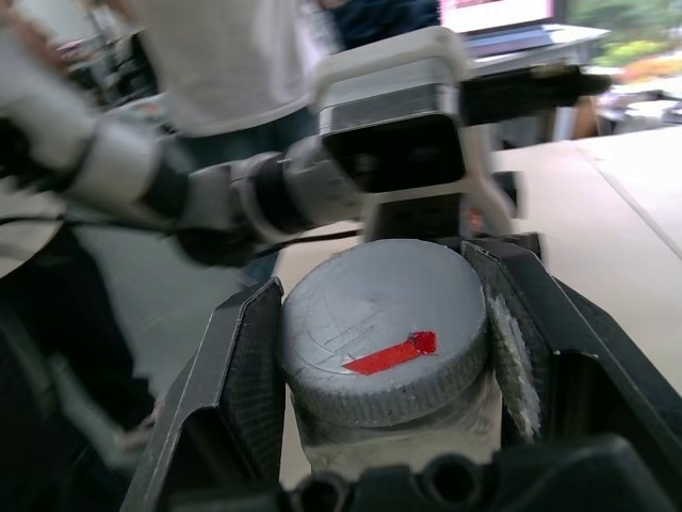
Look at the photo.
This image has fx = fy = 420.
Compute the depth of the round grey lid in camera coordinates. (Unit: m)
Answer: approx. 0.08 m
